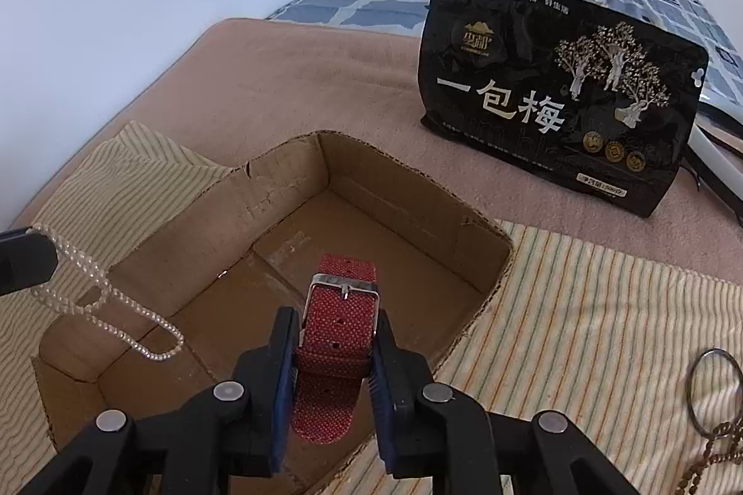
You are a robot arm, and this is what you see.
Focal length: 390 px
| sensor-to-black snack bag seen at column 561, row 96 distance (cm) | 25 |
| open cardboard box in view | Yes |
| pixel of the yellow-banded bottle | Not in this picture |
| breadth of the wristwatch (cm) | 2 |
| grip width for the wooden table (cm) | Not found |
